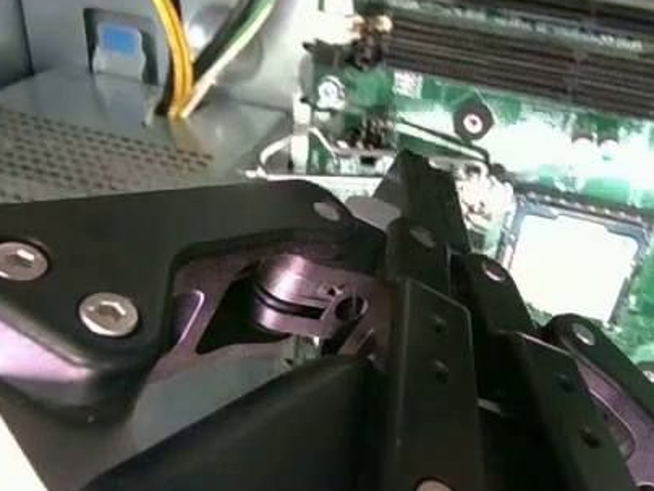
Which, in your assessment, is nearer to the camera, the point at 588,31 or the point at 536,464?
the point at 536,464

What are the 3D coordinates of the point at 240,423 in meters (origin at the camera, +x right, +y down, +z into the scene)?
(-0.009, 0.020, 0.072)

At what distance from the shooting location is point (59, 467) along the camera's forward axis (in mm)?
66

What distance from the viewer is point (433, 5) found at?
0.170m

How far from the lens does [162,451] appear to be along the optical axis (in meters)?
0.066

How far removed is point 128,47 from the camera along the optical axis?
8.56 inches

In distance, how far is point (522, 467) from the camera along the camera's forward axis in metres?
0.084

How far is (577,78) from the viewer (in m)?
0.164

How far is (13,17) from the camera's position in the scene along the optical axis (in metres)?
0.223

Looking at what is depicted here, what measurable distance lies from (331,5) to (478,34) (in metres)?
0.040

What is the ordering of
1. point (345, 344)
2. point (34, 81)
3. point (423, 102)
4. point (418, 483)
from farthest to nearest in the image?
point (34, 81), point (423, 102), point (345, 344), point (418, 483)

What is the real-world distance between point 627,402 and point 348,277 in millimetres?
52

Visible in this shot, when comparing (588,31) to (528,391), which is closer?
(528,391)

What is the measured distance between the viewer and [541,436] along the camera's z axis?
0.273 feet

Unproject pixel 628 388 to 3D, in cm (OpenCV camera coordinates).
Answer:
(5.2, 2.5, 10.7)

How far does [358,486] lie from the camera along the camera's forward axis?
2.71 inches

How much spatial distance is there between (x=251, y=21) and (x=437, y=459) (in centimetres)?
14.5

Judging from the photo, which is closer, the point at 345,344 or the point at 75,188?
the point at 345,344

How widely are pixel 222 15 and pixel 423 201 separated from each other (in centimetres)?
10.0

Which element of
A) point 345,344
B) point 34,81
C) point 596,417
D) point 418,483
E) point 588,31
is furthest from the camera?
point 34,81

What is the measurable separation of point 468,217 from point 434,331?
0.365 ft

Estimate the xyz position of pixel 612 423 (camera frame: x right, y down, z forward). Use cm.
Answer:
(4.8, 3.0, 10.5)
